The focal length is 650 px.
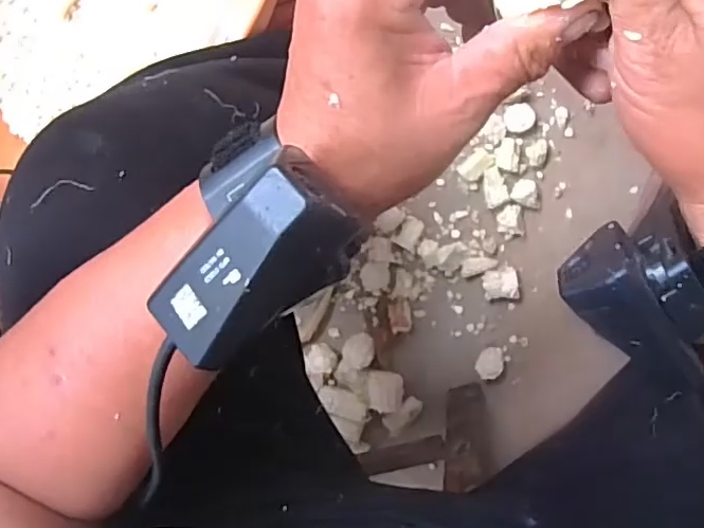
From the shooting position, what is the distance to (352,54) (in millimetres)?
182

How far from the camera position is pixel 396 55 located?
0.184 metres

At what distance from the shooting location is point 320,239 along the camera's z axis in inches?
7.08

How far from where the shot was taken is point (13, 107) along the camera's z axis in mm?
715

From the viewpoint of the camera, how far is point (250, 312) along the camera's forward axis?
18.7 cm
